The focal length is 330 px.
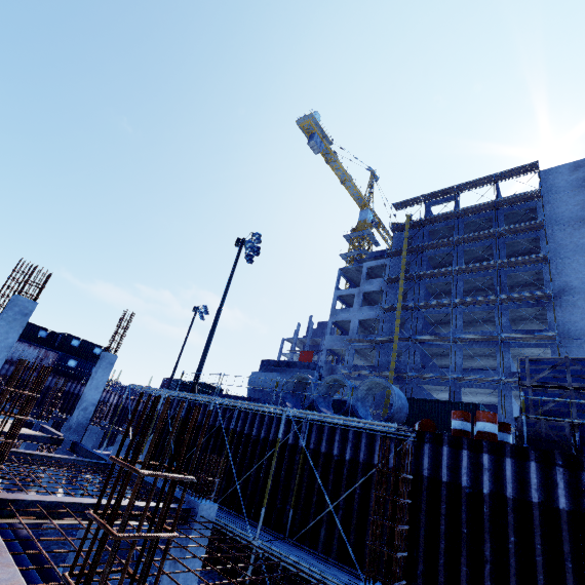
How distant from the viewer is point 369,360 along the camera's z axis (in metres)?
45.6

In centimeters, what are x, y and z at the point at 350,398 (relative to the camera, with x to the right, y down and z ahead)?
(214, 398, 1219)

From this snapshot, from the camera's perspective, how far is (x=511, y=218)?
39.1 meters

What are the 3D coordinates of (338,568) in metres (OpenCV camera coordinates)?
(1.29, 7.88, 9.17)

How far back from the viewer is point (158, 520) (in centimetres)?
240

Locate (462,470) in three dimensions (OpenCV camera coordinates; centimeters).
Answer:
(460, 486, 895)

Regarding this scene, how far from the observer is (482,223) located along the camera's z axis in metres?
40.7

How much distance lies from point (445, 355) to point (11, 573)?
4012cm

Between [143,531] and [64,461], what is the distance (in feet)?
19.2

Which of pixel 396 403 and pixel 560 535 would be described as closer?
pixel 560 535

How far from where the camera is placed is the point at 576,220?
33.2m

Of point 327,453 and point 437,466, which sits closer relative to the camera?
point 437,466

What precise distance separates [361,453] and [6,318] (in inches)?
460

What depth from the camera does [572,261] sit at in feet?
104

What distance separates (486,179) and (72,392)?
2107 inches

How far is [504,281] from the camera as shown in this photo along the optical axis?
34.3 m

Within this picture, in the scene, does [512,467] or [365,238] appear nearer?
[512,467]

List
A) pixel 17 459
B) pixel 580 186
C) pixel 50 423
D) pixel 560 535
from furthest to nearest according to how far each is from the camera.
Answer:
pixel 580 186
pixel 50 423
pixel 17 459
pixel 560 535

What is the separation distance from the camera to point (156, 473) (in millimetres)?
2400

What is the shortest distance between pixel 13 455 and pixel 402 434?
11.8 m

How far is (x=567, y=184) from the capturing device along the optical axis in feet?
116

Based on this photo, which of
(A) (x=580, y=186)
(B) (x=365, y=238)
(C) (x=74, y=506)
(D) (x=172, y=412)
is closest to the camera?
(C) (x=74, y=506)

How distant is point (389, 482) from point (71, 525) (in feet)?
45.1
